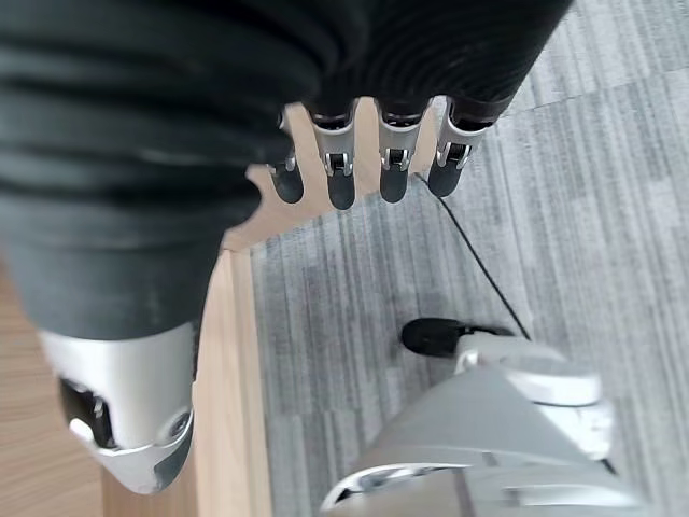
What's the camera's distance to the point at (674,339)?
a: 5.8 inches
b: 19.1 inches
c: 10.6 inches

b: 19.1 inches

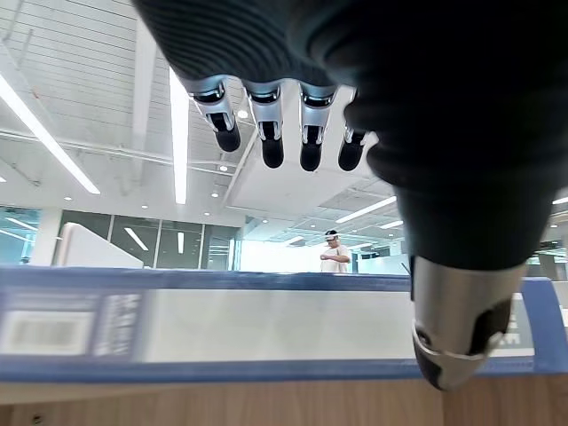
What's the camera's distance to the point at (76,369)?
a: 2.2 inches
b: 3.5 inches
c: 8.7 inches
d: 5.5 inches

b: 3.5 inches

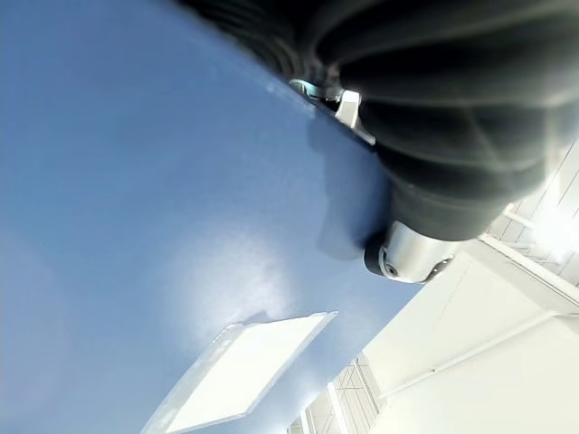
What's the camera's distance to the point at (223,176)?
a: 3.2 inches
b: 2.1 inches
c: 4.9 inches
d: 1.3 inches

a: 3.2 inches

